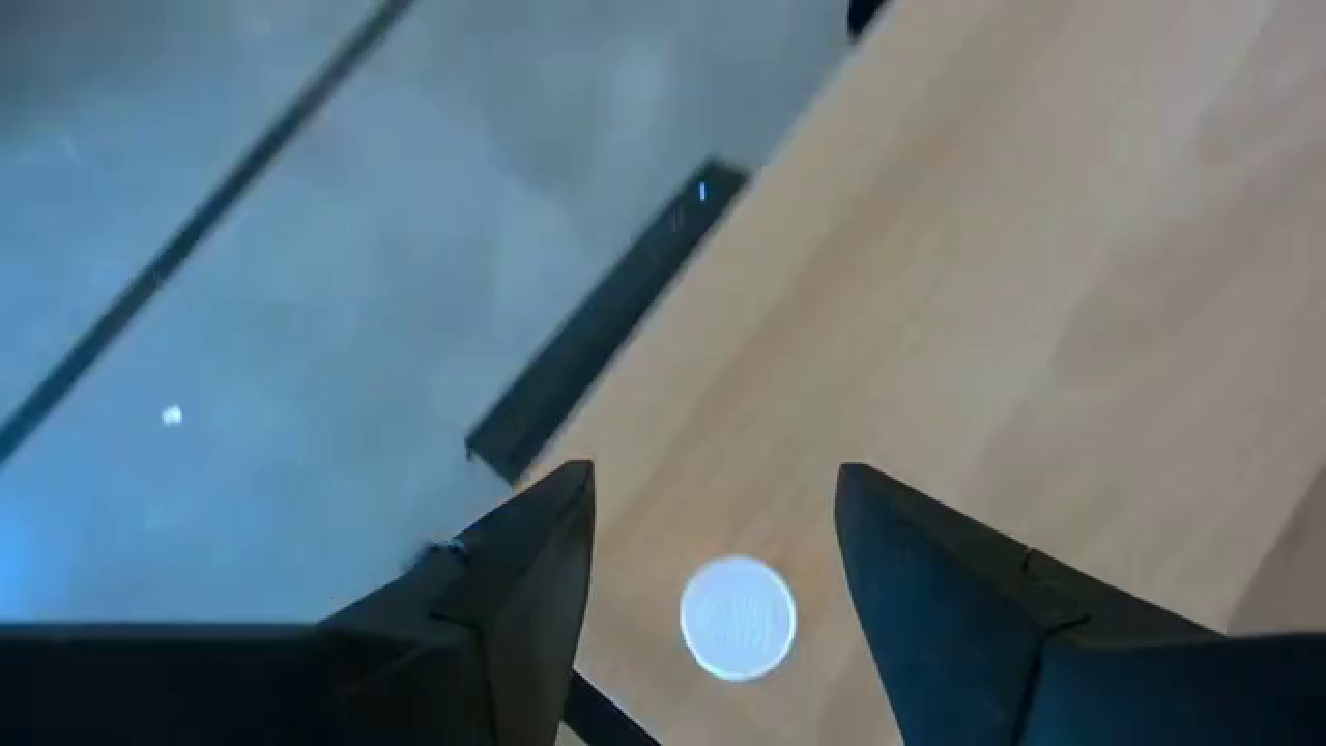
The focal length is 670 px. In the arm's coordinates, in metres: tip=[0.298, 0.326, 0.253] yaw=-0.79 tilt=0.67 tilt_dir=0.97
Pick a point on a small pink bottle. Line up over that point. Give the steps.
Small pink bottle: at (738, 618)
Spot straight below the gripper: (754, 543)
Error right in the picture ≈ -0.003 m
Error up in the picture ≈ -0.021 m
Picture right, in the arm's axes = (cos(yaw), sin(yaw)) = (cos(-0.79), sin(-0.79)) = (0.704, -0.710)
Picture up, in the arm's axes = (-sin(yaw), cos(yaw)) = (0.710, 0.704)
Move = error right × picture right + error up × picture up = -0.003 × (0.704, -0.710) + (-0.021) × (0.710, 0.704) = (-0.017, -0.013) m
Goal = tip + move = (0.298, 0.326) + (-0.017, -0.013) = (0.281, 0.313) m
Distance to move = √((-0.017)² + (-0.013)²) = 0.021 m
Lined up before moving (within 0.02 m)? 0.021 ≥ 0.02, so no
